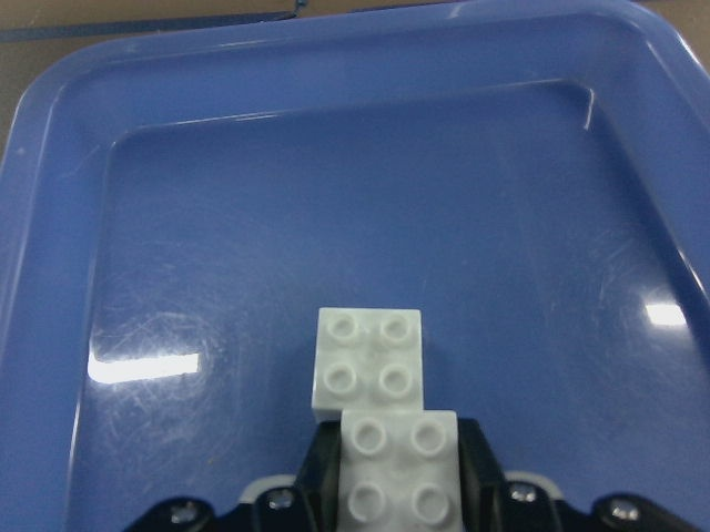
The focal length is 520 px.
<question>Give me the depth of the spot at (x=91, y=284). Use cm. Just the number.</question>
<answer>19.1</answer>
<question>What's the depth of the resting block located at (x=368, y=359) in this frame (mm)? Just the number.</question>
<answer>152</answer>
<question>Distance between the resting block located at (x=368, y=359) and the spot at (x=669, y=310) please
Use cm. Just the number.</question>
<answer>11.0</answer>
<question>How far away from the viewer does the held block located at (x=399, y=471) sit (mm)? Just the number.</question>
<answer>133</answer>
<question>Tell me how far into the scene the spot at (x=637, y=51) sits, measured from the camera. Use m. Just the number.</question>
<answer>0.211</answer>
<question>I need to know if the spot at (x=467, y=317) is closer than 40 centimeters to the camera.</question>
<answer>yes</answer>
